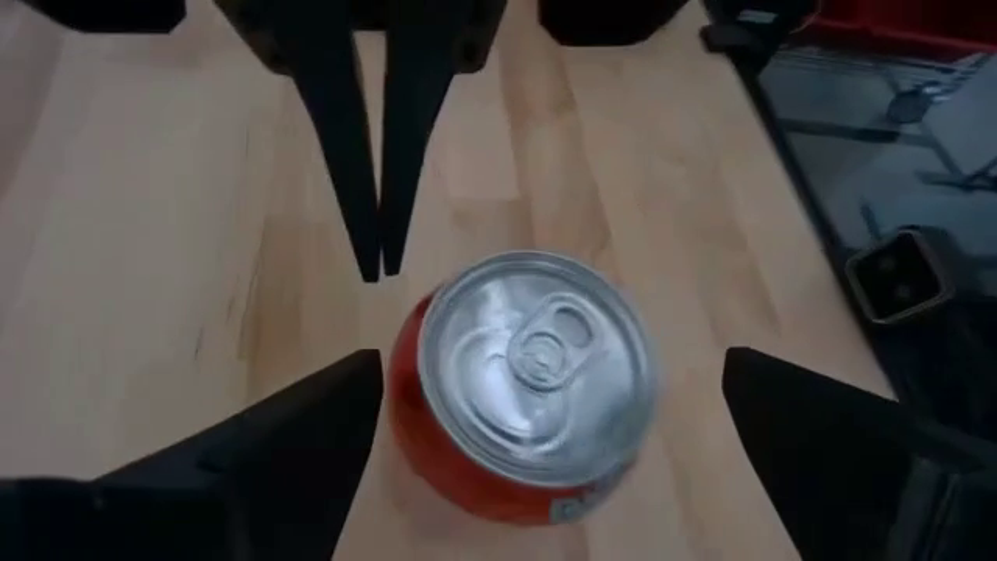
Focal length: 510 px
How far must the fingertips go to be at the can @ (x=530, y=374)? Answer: About 0.6 centimetres
